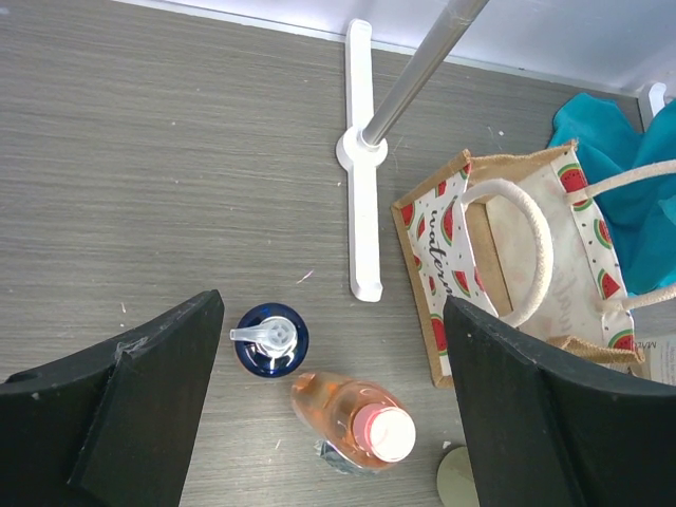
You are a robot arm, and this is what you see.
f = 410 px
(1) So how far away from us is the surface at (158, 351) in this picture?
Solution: 9.6 cm
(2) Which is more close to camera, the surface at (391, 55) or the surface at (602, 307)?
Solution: The surface at (602, 307)
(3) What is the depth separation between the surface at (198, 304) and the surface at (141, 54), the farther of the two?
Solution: 35.3 cm
